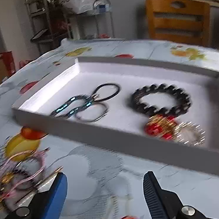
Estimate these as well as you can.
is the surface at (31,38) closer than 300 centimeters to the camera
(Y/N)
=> Y.
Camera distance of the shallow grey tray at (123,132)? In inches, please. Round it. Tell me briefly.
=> The camera is separated from the shallow grey tray at (123,132) by 7 inches.
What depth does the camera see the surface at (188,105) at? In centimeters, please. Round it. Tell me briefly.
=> Seen from the camera, the surface at (188,105) lies at a depth of 24 centimeters.
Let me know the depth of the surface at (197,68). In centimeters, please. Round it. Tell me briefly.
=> Relative to the camera, the surface at (197,68) sits at a depth of 28 centimeters.
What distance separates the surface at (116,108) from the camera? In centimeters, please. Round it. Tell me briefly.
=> From the viewpoint of this photo, the surface at (116,108) is 26 centimeters away.
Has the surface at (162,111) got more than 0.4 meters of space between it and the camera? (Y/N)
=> N.
